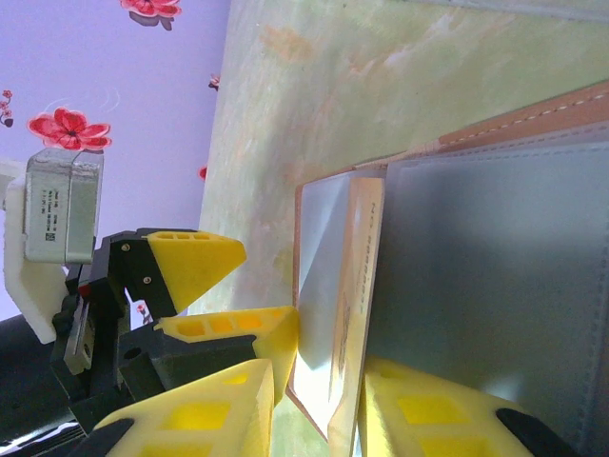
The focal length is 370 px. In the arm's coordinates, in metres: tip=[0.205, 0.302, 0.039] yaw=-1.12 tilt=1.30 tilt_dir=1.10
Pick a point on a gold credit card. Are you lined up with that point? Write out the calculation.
Gold credit card: at (357, 314)
Spot straight below the gripper: (339, 374)
Offset right in the image ≈ 0.016 m
Offset up in the image ≈ 0.012 m
Image right, in the arm's axes = (cos(yaw), sin(yaw)) = (cos(-1.12), sin(-1.12)) = (0.436, -0.900)
Image up, in the arm's axes = (-sin(yaw), cos(yaw)) = (0.900, 0.436)
Move = offset right × image right + offset up × image up = 0.016 × (0.436, -0.900) + 0.012 × (0.900, 0.436) = (0.018, -0.009) m
Target = tip + move = (0.205, 0.302) + (0.018, -0.009) = (0.223, 0.293) m
Distance to move = √(0.018² + (-0.009)²) = 0.02012 m
Lined up (within 0.02 m)? 0.02012 ≥ 0.02, so no
